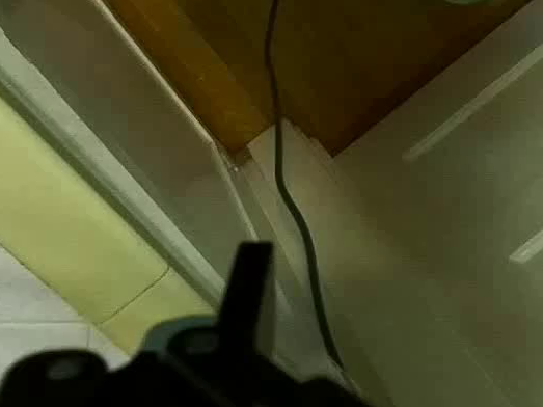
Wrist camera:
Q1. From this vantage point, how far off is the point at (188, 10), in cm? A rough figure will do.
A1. ~55 cm.

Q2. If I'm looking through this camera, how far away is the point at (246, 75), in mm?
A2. ~577 mm.

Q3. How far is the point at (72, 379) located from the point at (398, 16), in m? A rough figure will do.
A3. ~0.52 m.

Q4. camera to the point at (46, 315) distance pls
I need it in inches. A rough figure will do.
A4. ~17 in.

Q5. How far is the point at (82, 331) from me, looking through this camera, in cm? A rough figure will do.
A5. ~45 cm.

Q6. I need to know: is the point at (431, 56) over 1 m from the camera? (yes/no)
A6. No.

